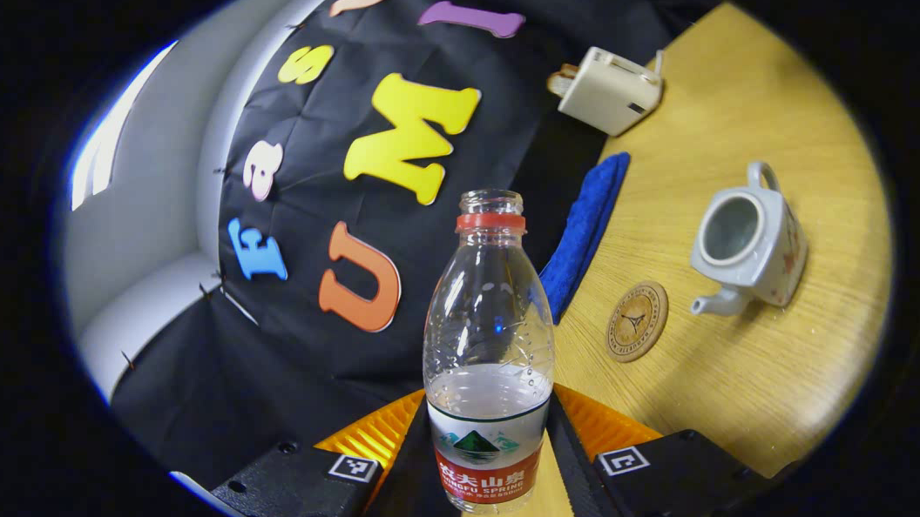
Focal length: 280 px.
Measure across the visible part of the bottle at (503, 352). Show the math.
Real span ≈ 5.1 cm
Endpoints: (423, 352), (554, 352)
Span in pixels = 554 - 423 = 131 px
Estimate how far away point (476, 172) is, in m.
0.581
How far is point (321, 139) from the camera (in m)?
0.593
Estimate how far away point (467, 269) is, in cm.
9.9
